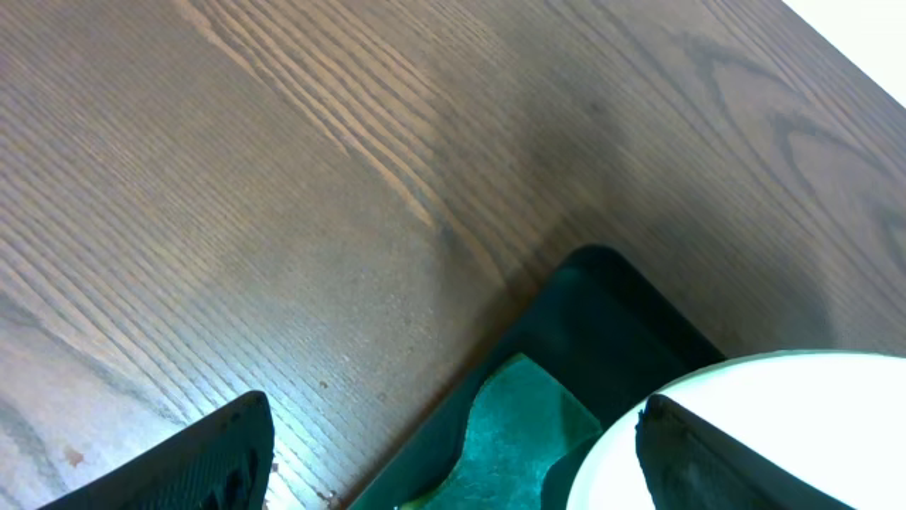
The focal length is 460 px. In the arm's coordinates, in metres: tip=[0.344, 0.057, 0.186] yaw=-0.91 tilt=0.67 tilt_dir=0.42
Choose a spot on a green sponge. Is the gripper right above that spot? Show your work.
Green sponge: at (504, 424)
Spot straight below the gripper: (395, 367)
Gap right in the image ≈ 0.061 m
Gap up in the image ≈ -0.031 m
Image right, in the arm's axes = (cos(yaw), sin(yaw)) = (cos(-0.91), sin(-0.91)) = (0.614, -0.790)
Image up, in the arm's axes = (-sin(yaw), cos(yaw)) = (0.790, 0.614)
Move = gap right * image right + gap up * image up = 0.061 * (0.614, -0.790) + (-0.031) * (0.790, 0.614) = (0.013, -0.067) m
Goal = tip + move = (0.344, 0.057) + (0.013, -0.067) = (0.357, -0.010) m
Distance to move = sqrt(0.013^2 + (-0.067)^2) = 0.068 m
Lined up (within 0.02 m)? 0.068 >= 0.02, so no
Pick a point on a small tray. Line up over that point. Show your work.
Small tray: at (609, 306)
Spot straight below the gripper: (395, 367)
Gap right in the image ≈ 0.141 m
Gap up in the image ≈ 0.040 m
Image right, in the arm's axes = (cos(yaw), sin(yaw)) = (cos(-0.91), sin(-0.91)) = (0.614, -0.790)
Image up, in the arm's axes = (-sin(yaw), cos(yaw)) = (0.790, 0.614)
Move = gap right * image right + gap up * image up = 0.141 * (0.614, -0.790) + 0.040 * (0.790, 0.614) = (0.118, -0.087) m
Goal = tip + move = (0.344, 0.057) + (0.118, -0.087) = (0.462, -0.030) m
Distance to move = sqrt(0.118^2 + (-0.087)^2) = 0.147 m
Lined up already (within 0.02 m)? 0.147 >= 0.02, so no
